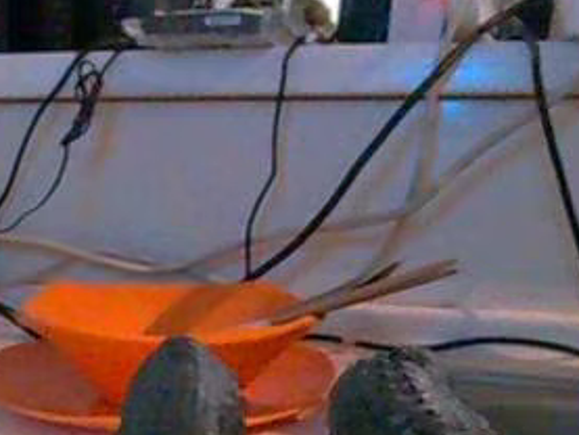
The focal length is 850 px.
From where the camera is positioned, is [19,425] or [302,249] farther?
[302,249]

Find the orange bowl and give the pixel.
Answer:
(166, 331)

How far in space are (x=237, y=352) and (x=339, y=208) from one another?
229 mm

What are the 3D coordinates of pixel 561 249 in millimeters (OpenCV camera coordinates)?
(194, 25, 617)

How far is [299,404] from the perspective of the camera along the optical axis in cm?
48.5

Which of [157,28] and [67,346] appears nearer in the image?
[67,346]

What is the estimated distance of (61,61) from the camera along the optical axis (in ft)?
2.256

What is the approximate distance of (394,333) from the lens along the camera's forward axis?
0.644 m

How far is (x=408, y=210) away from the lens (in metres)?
0.616

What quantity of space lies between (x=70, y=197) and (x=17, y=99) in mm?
94

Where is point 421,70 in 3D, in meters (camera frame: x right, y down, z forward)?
(0.092, -0.103, 0.620)

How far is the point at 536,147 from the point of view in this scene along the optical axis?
611mm

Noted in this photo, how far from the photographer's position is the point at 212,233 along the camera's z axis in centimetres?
67.0

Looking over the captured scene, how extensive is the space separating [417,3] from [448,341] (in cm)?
26.2

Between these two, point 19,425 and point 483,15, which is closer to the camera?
point 19,425

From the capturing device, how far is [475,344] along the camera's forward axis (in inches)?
24.93

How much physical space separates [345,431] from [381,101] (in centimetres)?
54.7

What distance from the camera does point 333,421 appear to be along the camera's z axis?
0.104 metres
